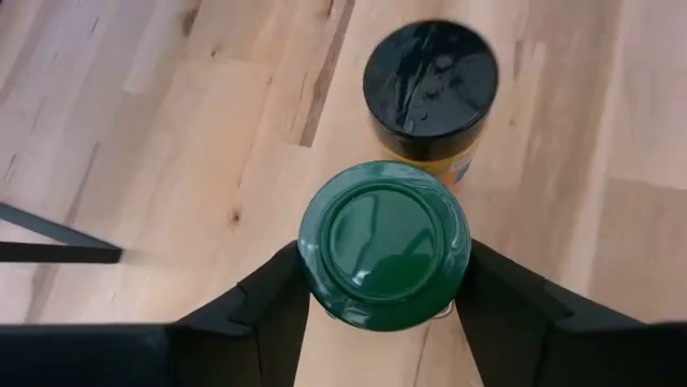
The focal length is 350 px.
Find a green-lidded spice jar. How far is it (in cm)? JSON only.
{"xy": [383, 239], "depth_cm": 8.8}
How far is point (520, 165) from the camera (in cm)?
21.1
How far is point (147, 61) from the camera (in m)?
0.29
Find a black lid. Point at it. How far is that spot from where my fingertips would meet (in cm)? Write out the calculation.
Where the fingertips would meet: pixel (378, 258), depth ≈ 11.0 cm
Black lid: pixel (430, 80), depth ≈ 11.3 cm
Forward = object depth - fingertip depth = 11.3 - 11.0 = 0.3 cm
Right of the fingertips ≈ 1.8 cm
Down from the fingertips ≈ -5.7 cm
Distance = sqrt(forward^2 + right^2 + down^2) = sqrt(0.3^2 + 1.8^2 + (-5.7)^2) = 6.0 cm
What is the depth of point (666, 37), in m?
0.21
